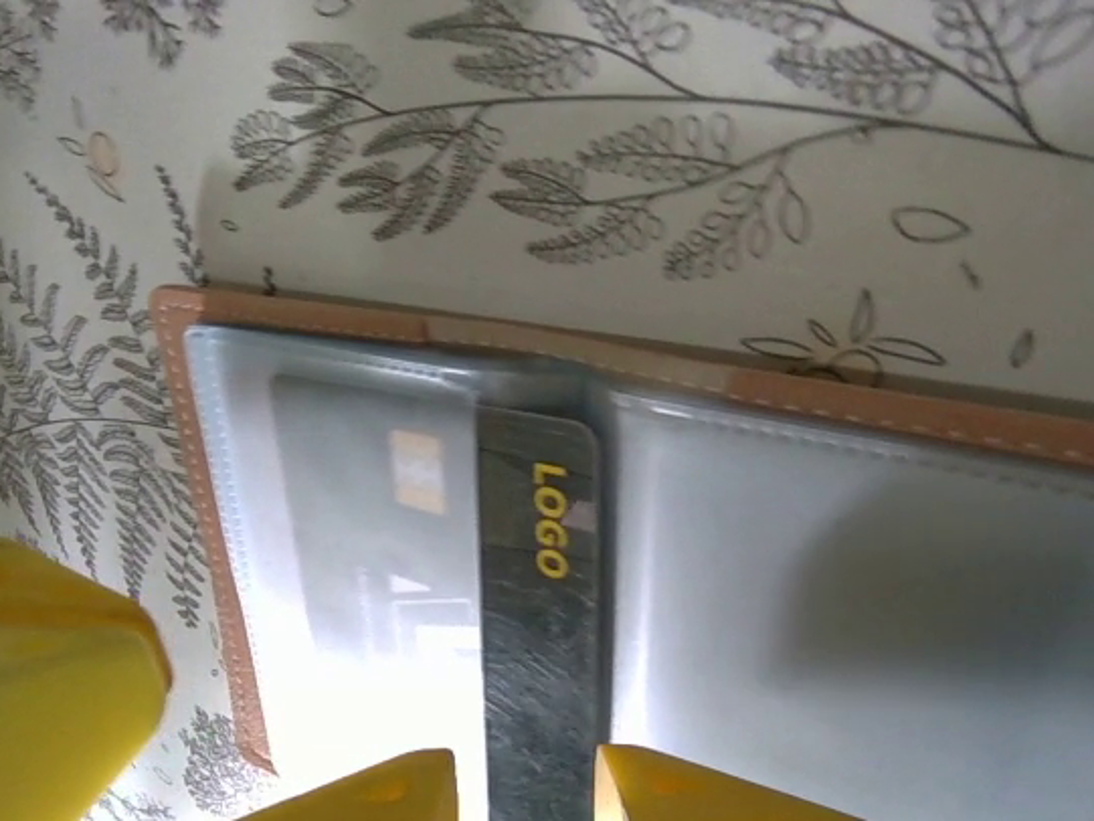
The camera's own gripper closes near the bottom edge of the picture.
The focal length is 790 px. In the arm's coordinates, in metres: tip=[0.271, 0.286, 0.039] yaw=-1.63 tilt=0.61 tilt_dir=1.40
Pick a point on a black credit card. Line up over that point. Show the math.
Black credit card: at (538, 670)
Going straight down, the gripper lands at: (599, 709)
Gap right in the picture ≈ -0.009 m
Gap up in the picture ≈ 0.003 m
Picture right, in the arm's axes = (cos(yaw), sin(yaw)) = (cos(-1.63), sin(-1.63)) = (-0.059, -0.998)
Picture up, in the arm's axes = (-sin(yaw), cos(yaw)) = (0.998, -0.059)
Move = gap right × picture right + gap up × picture up = -0.009 × (-0.059, -0.998) + 0.003 × (0.998, -0.059) = (0.004, 0.009) m
Goal = tip + move = (0.271, 0.286) + (0.004, 0.009) = (0.275, 0.295) m
Distance to move = √(0.004² + 0.009²) = 0.010 m
Lined up to begin with (within 0.02 m)? 0.010 < 0.02, so yes
